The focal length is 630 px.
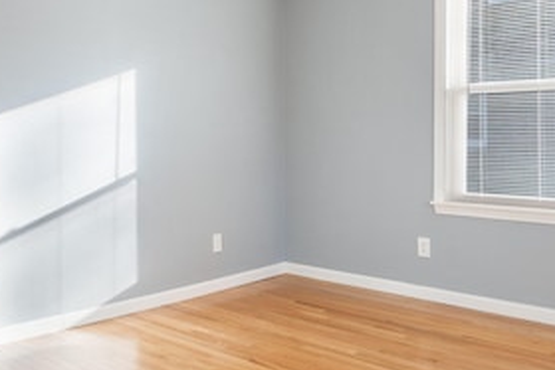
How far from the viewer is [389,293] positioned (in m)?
4.70

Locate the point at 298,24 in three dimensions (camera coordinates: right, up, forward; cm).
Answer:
(15, 129, 508)

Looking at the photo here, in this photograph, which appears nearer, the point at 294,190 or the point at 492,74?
the point at 492,74

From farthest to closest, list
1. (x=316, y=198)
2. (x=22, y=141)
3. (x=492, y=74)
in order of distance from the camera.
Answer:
1. (x=316, y=198)
2. (x=492, y=74)
3. (x=22, y=141)

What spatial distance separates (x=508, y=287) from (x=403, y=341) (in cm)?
97

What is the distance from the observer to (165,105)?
163 inches

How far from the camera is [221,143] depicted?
4617 millimetres

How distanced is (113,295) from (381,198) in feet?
6.67

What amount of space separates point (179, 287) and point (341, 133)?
66.3 inches

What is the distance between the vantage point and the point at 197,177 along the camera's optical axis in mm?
4437

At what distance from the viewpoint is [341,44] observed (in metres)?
4.83

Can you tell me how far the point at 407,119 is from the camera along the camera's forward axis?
15.0 feet

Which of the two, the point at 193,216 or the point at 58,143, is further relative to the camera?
the point at 193,216

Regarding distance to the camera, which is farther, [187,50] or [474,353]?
[187,50]

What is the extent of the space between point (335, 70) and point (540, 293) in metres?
2.00

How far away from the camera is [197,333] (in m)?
3.63

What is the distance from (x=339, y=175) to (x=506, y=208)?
3.87 ft

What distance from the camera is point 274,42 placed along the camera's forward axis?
506 centimetres

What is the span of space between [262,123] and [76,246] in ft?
6.40

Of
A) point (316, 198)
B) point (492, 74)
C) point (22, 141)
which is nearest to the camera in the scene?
point (22, 141)

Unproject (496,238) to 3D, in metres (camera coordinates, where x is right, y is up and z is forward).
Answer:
(1.32, -0.31, 4.28)

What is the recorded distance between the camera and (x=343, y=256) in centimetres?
496

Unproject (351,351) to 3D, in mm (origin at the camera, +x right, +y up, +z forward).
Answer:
(353, -845, 3452)
